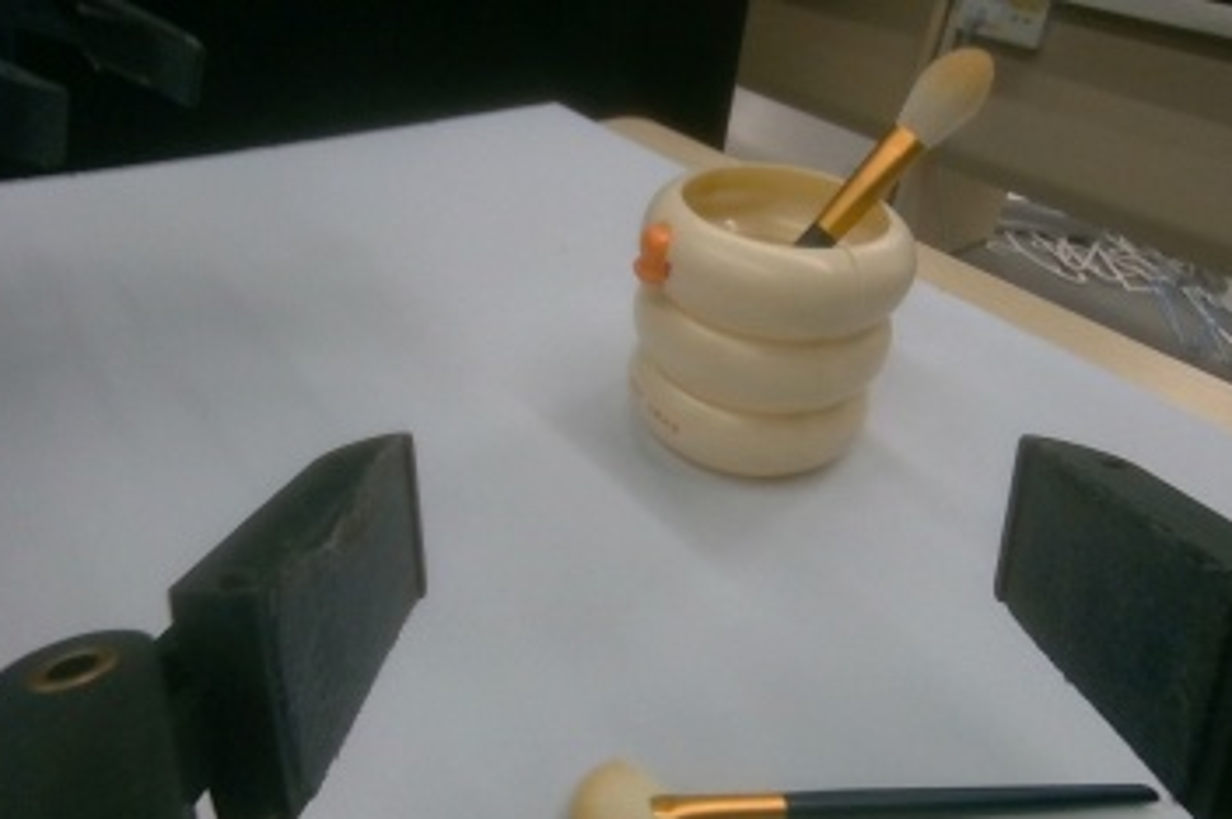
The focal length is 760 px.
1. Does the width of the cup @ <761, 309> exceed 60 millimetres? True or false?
true
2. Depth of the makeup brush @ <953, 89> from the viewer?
About 272 millimetres from the camera.
